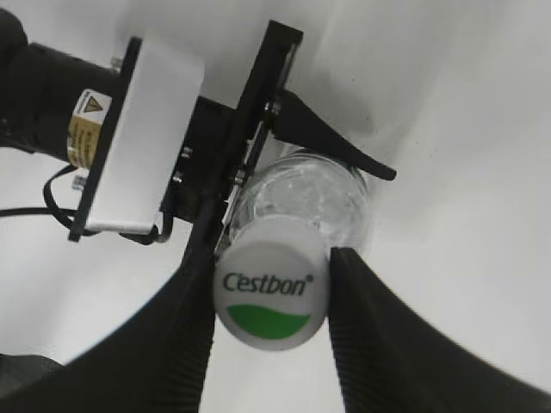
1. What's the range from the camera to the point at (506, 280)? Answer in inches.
9.7 inches
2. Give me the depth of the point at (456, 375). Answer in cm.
6.4 centimeters
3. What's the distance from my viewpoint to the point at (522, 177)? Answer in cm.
23.3 centimeters
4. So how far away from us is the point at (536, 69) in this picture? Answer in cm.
22.1 centimeters
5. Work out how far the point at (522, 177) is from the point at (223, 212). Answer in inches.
6.4 inches
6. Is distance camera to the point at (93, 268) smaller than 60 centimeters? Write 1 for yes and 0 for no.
1
